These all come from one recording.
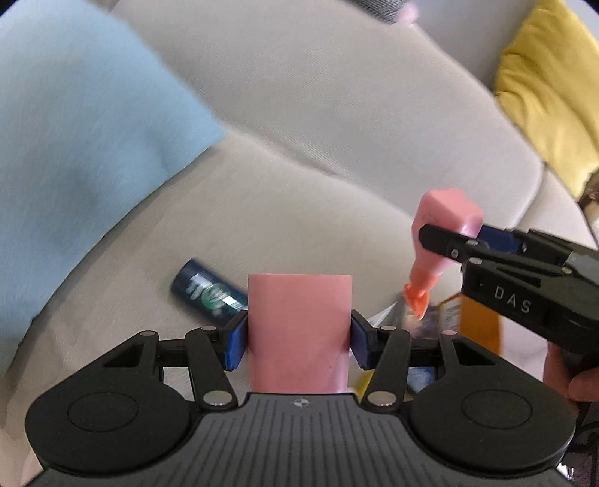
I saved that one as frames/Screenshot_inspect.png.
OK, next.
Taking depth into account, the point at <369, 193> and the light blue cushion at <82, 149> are 371 millimeters apart.
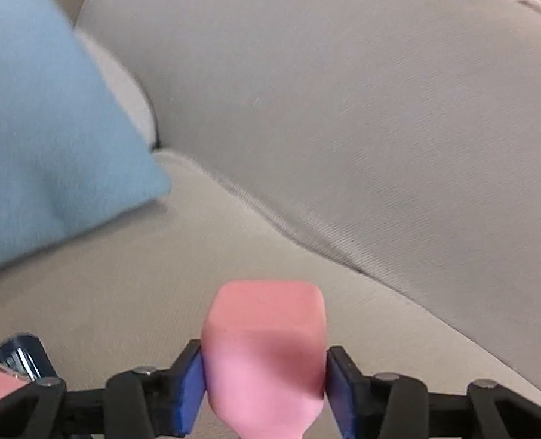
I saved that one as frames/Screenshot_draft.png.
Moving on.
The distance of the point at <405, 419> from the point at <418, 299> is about 328 millimeters.
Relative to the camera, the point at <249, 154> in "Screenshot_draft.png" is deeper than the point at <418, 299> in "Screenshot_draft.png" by 69 millimeters.
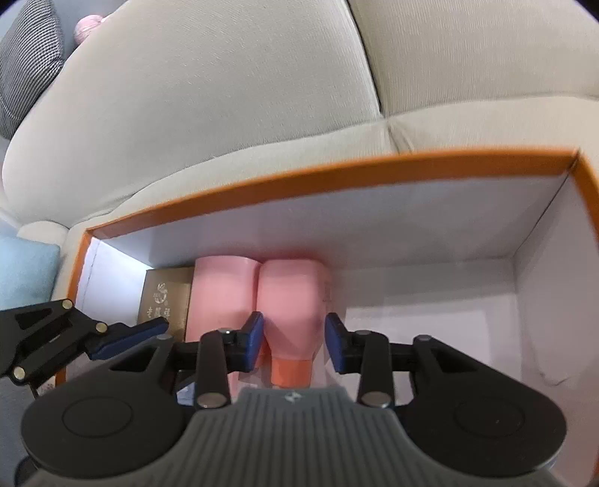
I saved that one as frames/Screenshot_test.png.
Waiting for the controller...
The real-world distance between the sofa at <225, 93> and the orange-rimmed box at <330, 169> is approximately 243 millimeters.
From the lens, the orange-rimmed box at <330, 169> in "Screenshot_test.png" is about 102 millimeters away.
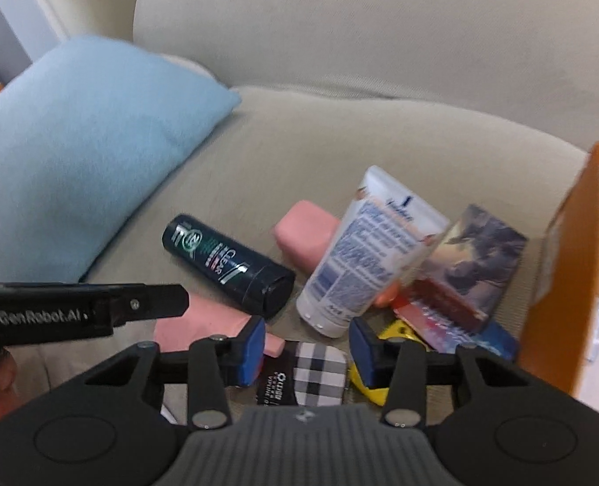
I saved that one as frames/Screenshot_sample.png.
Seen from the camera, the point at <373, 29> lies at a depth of 323 millimeters.
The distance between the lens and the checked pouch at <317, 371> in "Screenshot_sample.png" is 199 millimeters.
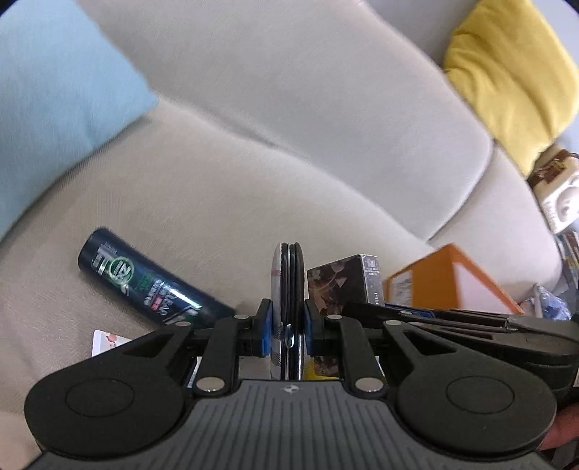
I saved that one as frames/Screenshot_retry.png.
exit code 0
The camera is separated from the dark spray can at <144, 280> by 177 millimeters.
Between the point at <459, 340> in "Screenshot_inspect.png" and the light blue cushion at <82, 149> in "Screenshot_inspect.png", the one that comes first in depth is the point at <459, 340> in "Screenshot_inspect.png".
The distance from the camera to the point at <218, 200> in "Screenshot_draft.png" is 449 millimeters.
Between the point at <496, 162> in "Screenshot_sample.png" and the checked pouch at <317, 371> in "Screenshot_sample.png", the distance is 258 millimeters.
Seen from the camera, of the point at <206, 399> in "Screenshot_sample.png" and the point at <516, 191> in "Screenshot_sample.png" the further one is the point at <516, 191> in "Screenshot_sample.png".
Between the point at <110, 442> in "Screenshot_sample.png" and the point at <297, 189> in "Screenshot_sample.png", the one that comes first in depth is the point at <110, 442> in "Screenshot_sample.png".
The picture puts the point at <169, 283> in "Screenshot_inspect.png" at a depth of 208 millimeters.
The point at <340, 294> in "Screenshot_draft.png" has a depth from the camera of 376 millimeters.
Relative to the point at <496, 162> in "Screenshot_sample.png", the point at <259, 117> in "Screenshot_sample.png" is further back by 125 millimeters.
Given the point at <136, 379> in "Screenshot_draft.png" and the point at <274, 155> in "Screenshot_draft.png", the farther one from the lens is the point at <274, 155> in "Screenshot_draft.png".
